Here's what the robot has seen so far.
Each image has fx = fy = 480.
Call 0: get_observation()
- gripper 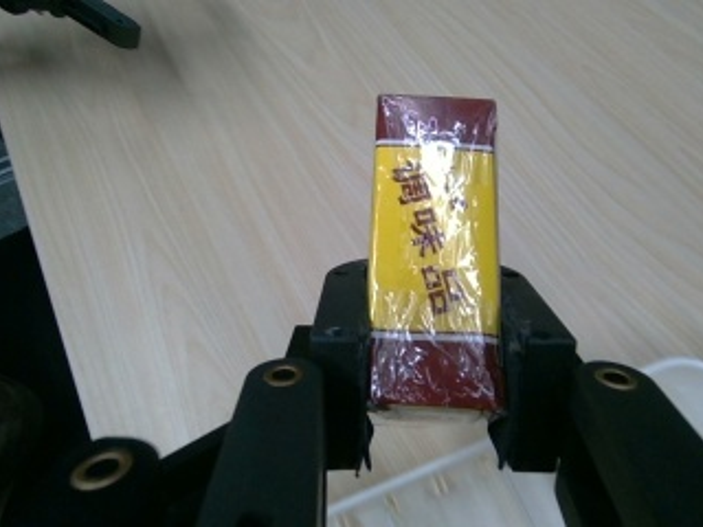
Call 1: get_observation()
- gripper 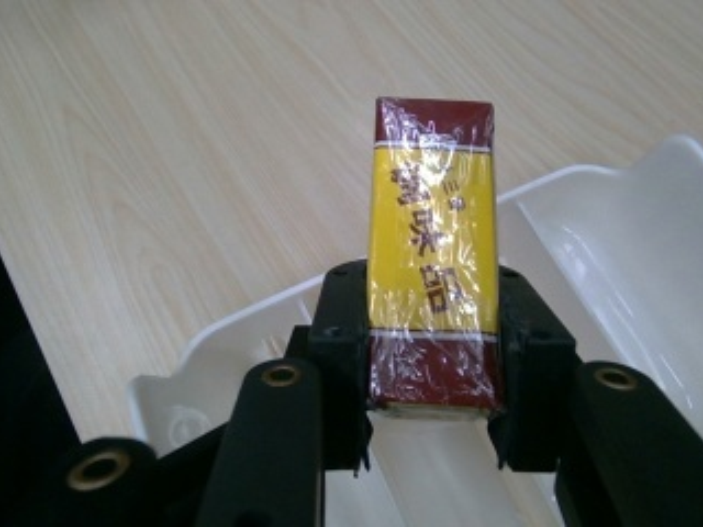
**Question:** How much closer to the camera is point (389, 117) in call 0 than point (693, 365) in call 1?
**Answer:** 13.4 centimetres

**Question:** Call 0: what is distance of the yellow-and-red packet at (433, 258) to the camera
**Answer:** Roughly 8.7 centimetres

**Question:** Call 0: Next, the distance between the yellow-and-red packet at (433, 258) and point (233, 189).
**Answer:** Roughly 27.7 centimetres

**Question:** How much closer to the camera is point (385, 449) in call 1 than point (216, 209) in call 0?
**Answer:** 10.2 centimetres

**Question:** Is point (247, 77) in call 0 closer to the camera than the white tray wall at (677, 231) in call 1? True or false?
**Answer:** False

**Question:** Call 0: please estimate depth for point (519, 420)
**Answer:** Roughly 7.6 centimetres

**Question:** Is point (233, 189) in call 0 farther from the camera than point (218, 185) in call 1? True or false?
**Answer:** True

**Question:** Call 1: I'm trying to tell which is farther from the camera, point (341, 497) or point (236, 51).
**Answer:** Point (236, 51)

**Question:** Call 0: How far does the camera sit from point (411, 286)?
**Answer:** Roughly 8.6 centimetres

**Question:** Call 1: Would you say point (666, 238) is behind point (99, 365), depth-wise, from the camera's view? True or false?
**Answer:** False

